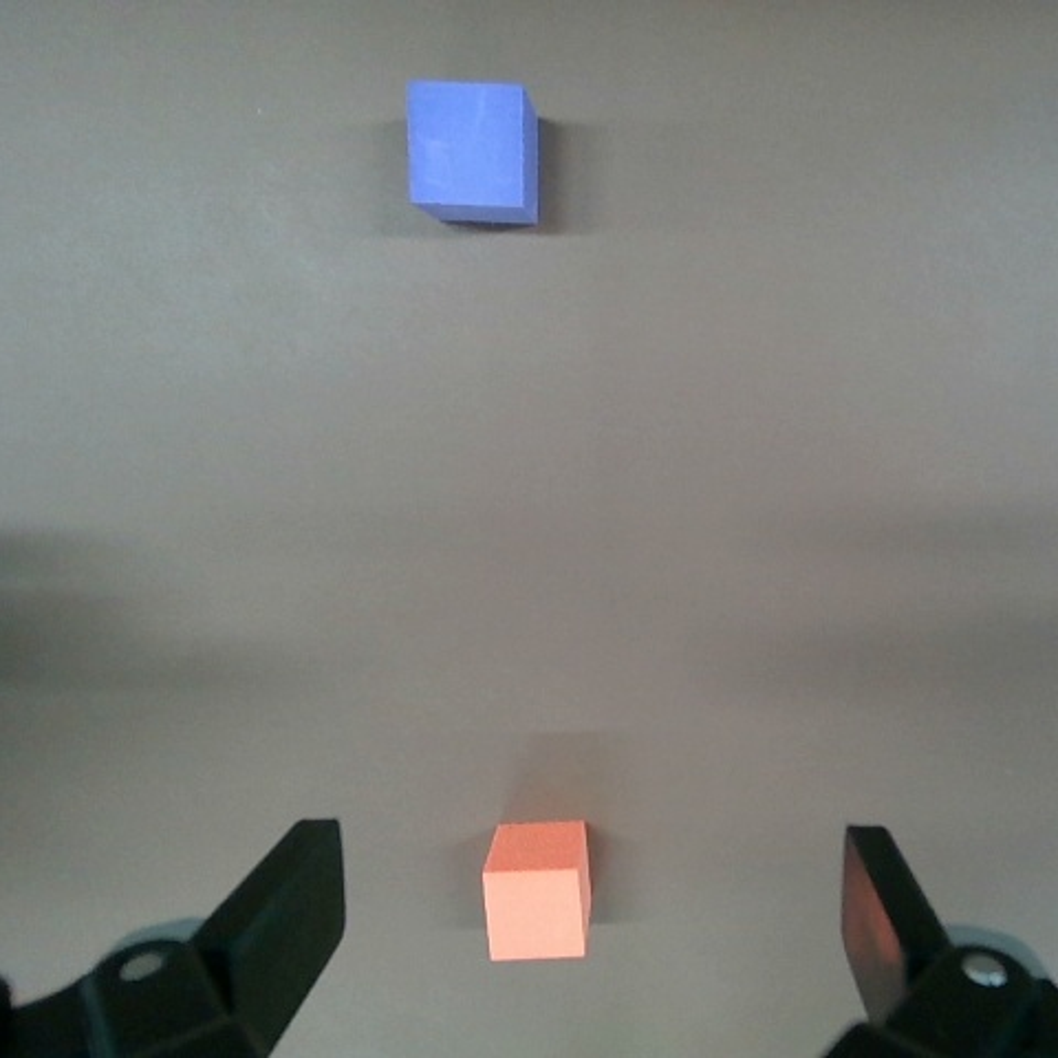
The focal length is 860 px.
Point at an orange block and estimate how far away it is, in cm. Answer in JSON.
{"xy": [536, 865], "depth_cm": 53.4}
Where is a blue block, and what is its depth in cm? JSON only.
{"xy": [472, 133], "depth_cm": 43.4}
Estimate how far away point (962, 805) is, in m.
0.58
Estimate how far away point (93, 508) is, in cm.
52.8
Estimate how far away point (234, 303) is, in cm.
50.5
